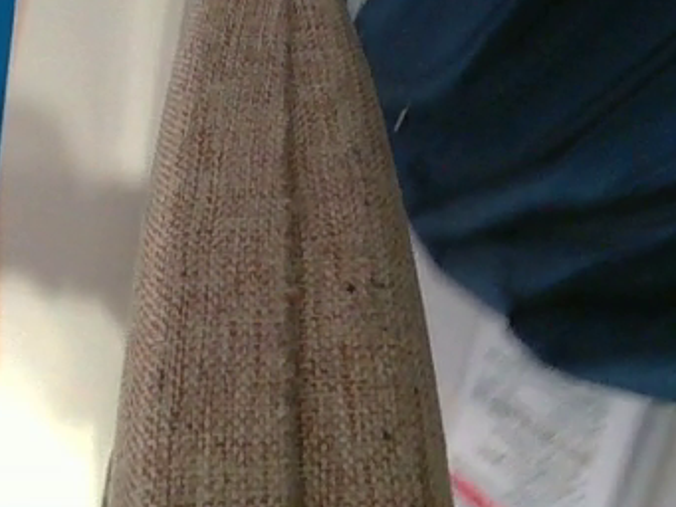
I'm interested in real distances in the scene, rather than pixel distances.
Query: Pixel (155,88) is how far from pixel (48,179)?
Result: approximately 4.6 in
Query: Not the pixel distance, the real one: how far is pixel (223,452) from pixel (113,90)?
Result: approximately 24.0 in
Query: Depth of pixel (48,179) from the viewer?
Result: approximately 24.4 in
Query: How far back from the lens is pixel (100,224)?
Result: approximately 25.5 in
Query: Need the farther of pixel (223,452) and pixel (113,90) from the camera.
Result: pixel (113,90)
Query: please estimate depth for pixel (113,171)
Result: approximately 25.4 in
